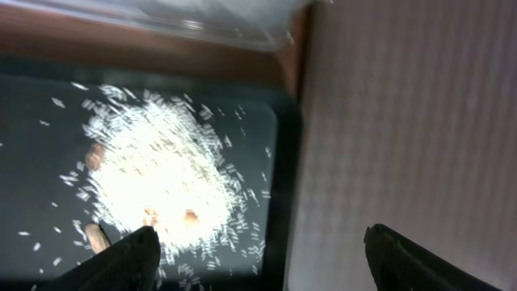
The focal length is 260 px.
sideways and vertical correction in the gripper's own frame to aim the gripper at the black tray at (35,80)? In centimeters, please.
Left 16.4 centimeters, then up 3.2 centimeters
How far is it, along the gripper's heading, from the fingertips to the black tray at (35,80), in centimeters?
12.0 centimeters
